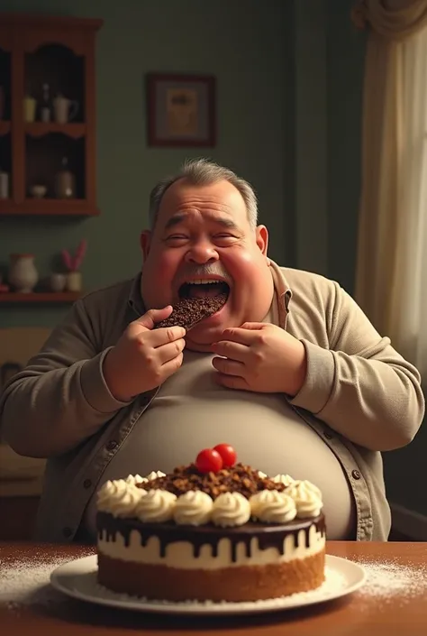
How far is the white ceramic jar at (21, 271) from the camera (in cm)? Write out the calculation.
Edges: (23, 254), (23, 293)
Real size ≈ 18.7 cm
Size in the image = 293 - 254 = 39 px
Focal length ≈ 970 px
Depth = focal length * real size / size in the image = 970 * 18.7 / 39 = 465.1 cm
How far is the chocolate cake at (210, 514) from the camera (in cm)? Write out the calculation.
Edges: (96, 522), (324, 522)
Real size ≈ 25.7 cm
Size in the image = 324 - 96 = 228 px
Depth = focal length * real size / size in the image = 970 * 25.7 / 228 = 109.3 cm
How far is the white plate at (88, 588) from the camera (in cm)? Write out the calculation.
Edges: (50, 583), (365, 583)
Real size ≈ 36.0 cm
Size in the image = 365 - 50 = 315 px
Depth = focal length * real size / size in the image = 970 * 36.0 / 315 = 110.9 cm
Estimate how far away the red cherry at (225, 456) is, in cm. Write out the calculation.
Edges: (219, 443), (232, 467)
Real size ≈ 3.3 cm
Size in the image = sqrt((232 - 219)^2 + (467 - 443)^2) = 27 px
Depth = focal length * real size / size in the image = 970 * 3.3 / 27 = 118.6 cm
